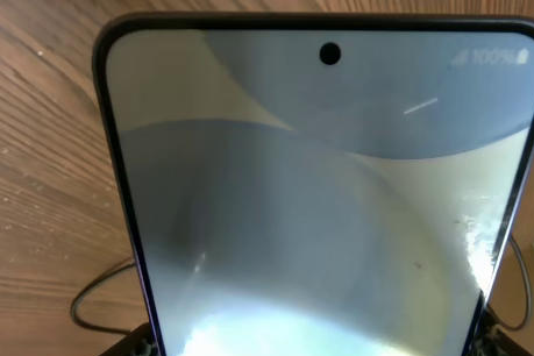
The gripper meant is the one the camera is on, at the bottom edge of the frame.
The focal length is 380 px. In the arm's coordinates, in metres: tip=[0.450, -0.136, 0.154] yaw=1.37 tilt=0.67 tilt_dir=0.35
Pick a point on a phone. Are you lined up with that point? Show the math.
Phone: at (322, 135)
Spot straight below the gripper: (294, 344)
Offset right in the image ~ 0.013 m
Offset up in the image ~ 0.050 m
Image right, in the arm's axes = (cos(yaw), sin(yaw)) = (cos(1.37), sin(1.37)) = (0.199, 0.980)
Image up, in the arm's axes = (-sin(yaw), cos(yaw)) = (-0.980, 0.199)
Move = offset right * image right + offset up * image up = 0.013 * (0.199, 0.980) + 0.050 * (-0.980, 0.199) = (-0.046, 0.023) m
Target = tip + move = (0.450, -0.136) + (-0.046, 0.023) = (0.404, -0.113) m
Length of the move = sqrt((-0.046)**2 + 0.023**2) = 0.051 m
Lined up (within 0.02 m)? 0.051 >= 0.02, so no
